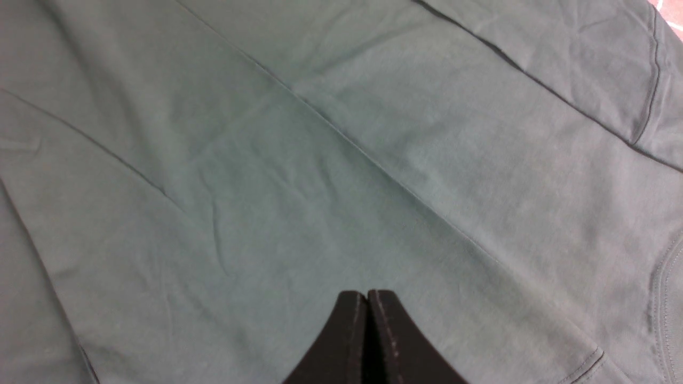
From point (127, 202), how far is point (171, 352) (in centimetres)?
9.2

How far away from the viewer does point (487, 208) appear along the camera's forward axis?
0.306m

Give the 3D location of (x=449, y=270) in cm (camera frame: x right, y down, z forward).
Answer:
(5.9, 4.1, 29.0)

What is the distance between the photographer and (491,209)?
0.307 meters

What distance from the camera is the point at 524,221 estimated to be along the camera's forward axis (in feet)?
1.006

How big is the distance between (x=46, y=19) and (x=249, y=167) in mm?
176

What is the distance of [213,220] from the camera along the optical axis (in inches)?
11.39

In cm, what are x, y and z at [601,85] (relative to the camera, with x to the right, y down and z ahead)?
(17.8, -8.2, 34.7)

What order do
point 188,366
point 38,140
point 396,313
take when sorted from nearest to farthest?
point 396,313
point 188,366
point 38,140

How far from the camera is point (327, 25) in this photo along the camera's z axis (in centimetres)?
34.7

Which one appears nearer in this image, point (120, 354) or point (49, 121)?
point (120, 354)

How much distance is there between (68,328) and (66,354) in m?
0.014

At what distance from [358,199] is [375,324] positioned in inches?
8.14

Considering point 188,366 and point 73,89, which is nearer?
point 188,366

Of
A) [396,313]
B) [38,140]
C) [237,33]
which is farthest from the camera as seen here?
[237,33]

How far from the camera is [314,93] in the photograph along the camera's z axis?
12.79 inches

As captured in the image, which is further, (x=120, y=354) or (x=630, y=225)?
(x=630, y=225)

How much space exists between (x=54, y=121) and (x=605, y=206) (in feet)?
1.161

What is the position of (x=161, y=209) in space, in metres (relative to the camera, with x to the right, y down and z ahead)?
(-0.113, 0.005, 0.289)

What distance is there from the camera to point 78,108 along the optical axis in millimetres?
306

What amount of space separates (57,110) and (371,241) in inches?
8.38

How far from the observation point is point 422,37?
1.155 feet

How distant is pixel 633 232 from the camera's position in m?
0.310
